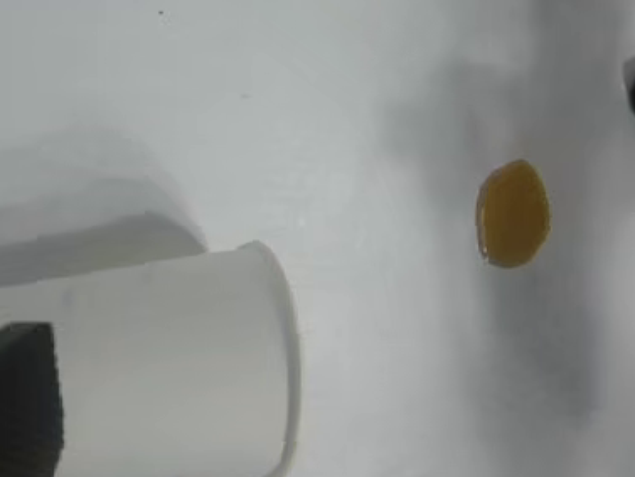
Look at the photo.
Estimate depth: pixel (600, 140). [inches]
~15.4 in
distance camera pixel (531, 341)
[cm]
~38.7 cm
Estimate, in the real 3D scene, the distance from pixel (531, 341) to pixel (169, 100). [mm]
~201 mm
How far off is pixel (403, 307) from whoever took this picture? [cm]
~34.3 cm
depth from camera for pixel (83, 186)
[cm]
~26.6 cm
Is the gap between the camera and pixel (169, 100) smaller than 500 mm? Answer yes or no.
yes
